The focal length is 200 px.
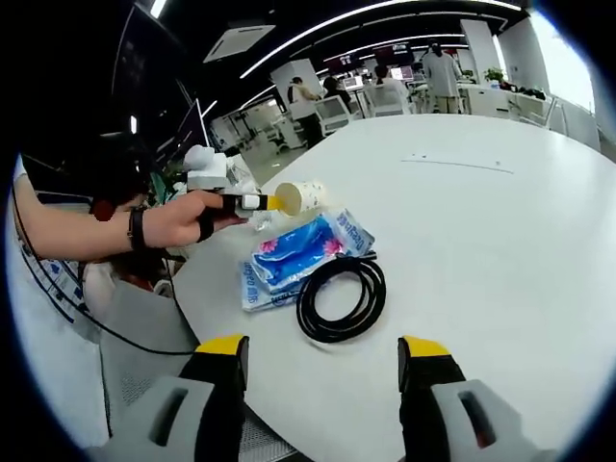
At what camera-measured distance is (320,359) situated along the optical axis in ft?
0.648

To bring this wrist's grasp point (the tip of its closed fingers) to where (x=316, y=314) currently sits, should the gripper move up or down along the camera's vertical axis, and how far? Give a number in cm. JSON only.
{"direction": "down", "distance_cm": 3.0}

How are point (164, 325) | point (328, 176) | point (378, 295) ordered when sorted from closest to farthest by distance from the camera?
1. point (378, 295)
2. point (164, 325)
3. point (328, 176)

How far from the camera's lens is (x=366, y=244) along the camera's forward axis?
0.272 meters

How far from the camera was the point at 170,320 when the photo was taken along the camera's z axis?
0.316 meters

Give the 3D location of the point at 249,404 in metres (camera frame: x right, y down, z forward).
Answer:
(-0.081, 0.194, 0.173)

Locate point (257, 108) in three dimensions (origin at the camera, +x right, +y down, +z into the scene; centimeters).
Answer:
(-149.6, -330.1, 409.5)

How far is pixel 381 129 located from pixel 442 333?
803 millimetres

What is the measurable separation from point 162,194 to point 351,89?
3.323 metres

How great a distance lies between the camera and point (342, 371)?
0.586 feet

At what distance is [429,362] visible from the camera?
0.070 meters

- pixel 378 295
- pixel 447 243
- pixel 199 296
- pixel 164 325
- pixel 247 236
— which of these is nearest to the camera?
pixel 378 295

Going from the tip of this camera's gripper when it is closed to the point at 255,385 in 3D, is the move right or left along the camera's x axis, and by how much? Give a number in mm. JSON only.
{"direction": "left", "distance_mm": 87}

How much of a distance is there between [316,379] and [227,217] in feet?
0.899

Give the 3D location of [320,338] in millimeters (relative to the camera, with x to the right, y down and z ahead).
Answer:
(2, 106, 204)

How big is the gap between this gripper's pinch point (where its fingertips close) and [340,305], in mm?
116

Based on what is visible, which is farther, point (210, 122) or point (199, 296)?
point (210, 122)

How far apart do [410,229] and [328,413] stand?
26.7 cm

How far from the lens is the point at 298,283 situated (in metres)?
0.277

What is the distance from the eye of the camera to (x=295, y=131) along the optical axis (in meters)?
3.480

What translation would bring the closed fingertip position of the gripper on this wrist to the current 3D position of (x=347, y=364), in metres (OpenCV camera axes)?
(0.020, 0.073, 0.055)

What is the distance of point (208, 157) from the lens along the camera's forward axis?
25.9 cm

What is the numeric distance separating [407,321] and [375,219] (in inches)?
7.34

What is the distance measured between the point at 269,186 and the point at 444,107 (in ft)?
8.807

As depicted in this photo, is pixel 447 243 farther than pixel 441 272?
Yes

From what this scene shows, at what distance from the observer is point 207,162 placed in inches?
10.22
